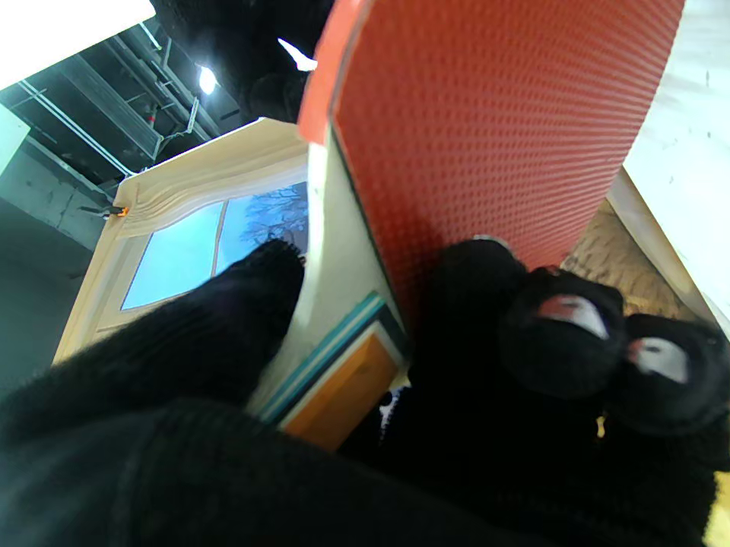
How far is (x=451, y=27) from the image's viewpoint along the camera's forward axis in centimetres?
7.5

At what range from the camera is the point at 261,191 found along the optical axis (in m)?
0.91

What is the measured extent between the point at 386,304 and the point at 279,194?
0.83 meters

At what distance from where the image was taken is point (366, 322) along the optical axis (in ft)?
0.27

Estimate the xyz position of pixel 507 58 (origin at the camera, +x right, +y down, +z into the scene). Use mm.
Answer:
(31, -47, 89)

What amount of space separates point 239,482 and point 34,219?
9.643 ft

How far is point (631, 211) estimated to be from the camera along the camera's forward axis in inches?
21.50

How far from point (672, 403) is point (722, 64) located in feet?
1.12

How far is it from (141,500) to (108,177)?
344.1 centimetres

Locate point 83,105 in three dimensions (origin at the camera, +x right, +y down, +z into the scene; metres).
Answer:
(-1.668, -1.000, 2.583)

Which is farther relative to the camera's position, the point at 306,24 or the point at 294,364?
the point at 306,24

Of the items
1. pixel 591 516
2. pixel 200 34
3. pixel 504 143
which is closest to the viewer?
pixel 591 516

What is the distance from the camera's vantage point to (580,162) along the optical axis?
0.14 metres

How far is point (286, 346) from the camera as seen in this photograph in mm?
74

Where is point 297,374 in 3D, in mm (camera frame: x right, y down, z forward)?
(-12, 18, 74)

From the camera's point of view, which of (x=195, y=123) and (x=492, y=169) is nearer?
(x=492, y=169)

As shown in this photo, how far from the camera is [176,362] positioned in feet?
0.21

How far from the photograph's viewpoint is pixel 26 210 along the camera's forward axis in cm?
232.2

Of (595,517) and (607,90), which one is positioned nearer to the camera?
(595,517)

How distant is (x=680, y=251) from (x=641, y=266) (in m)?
0.12

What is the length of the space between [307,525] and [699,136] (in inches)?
16.98

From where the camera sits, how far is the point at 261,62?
0.22 meters

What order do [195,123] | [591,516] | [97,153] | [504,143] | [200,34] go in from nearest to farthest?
[591,516], [504,143], [200,34], [97,153], [195,123]
